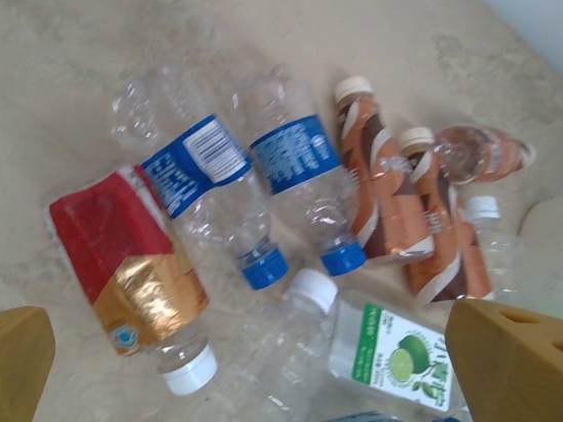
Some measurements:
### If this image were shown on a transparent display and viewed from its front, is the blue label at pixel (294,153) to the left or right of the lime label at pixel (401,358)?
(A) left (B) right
(A) left

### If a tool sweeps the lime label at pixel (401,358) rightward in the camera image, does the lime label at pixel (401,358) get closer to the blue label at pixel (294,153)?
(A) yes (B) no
(B) no

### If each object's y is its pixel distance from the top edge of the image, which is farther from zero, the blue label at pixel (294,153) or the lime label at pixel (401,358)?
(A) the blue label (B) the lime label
(B) the lime label

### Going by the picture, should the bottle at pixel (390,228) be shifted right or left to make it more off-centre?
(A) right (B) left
(A) right

